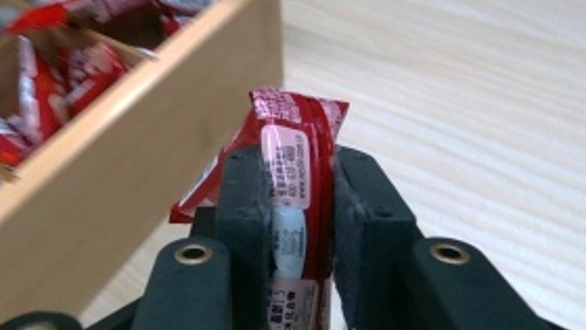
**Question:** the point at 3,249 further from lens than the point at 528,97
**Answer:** No.

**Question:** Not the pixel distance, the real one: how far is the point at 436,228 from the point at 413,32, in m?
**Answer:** 0.149 meters.

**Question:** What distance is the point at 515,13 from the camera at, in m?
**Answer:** 0.316 meters.

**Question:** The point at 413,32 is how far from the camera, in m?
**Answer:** 0.305 meters.

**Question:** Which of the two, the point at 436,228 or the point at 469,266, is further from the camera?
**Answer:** The point at 436,228.

